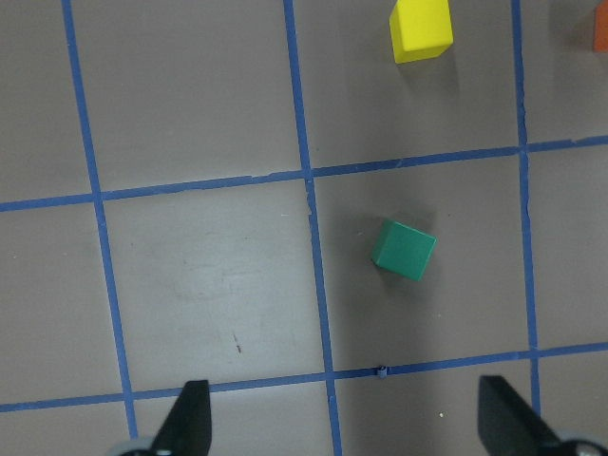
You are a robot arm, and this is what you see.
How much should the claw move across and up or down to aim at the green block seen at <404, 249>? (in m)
Jog 0.085m right and 0.005m up.
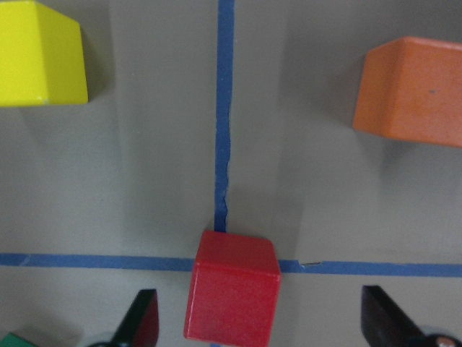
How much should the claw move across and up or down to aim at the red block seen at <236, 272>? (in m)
Jog 0.010m left and 0.001m up.
